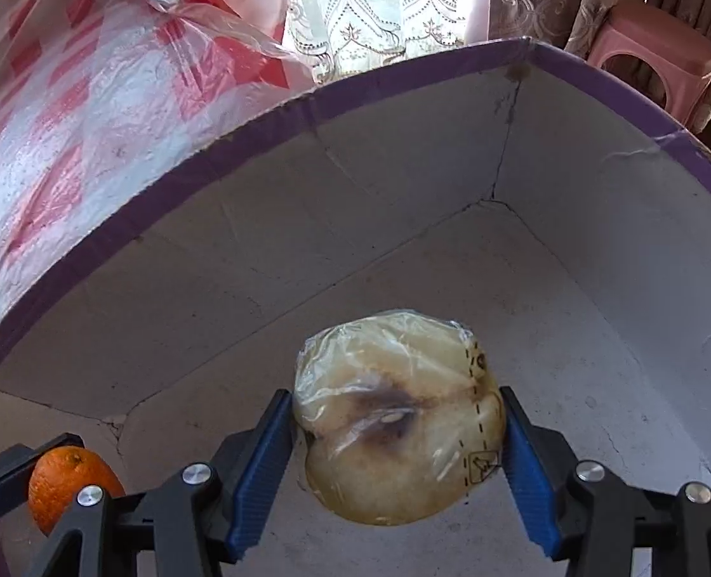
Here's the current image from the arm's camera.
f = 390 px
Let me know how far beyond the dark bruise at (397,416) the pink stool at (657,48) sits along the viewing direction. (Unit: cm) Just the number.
42.3
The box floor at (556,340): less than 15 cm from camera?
Nope
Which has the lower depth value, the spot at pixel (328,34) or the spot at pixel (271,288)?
spot at pixel (271,288)
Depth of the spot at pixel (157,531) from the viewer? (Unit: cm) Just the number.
5.7
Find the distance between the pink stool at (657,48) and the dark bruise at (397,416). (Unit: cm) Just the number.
92.8
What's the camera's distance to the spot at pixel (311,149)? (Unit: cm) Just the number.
14.6
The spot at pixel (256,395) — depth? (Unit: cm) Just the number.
20.2
